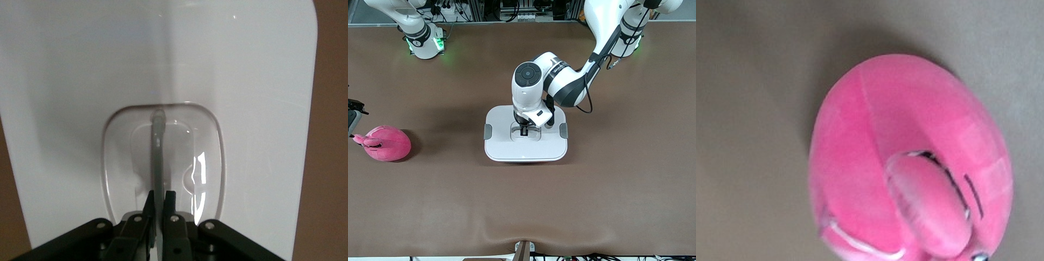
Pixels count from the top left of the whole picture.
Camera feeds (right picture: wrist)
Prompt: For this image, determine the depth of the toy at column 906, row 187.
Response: The depth is 0.237 metres.

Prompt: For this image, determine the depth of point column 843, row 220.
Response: The depth is 0.309 metres.

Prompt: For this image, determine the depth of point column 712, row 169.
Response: The depth is 0.461 metres.

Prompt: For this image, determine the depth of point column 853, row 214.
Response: The depth is 0.302 metres.

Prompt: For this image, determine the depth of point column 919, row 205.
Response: The depth is 0.231 metres.

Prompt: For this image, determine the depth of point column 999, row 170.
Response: The depth is 0.318 metres.

